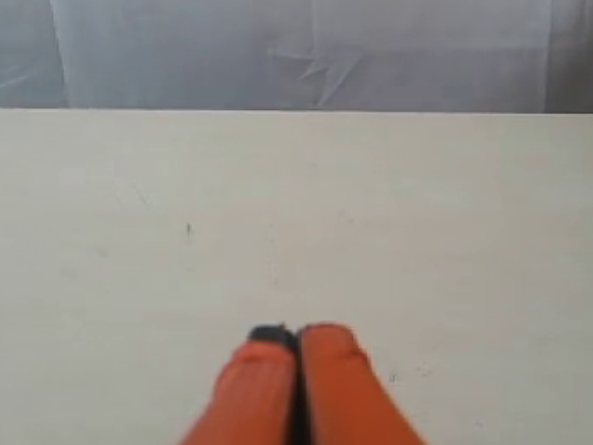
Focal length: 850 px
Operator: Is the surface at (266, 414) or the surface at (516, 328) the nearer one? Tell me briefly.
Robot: Going with the surface at (266, 414).
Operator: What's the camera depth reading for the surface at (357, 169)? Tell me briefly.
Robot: Approximately 0.636m.
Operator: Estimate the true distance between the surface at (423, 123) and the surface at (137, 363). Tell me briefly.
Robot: Around 0.340m.
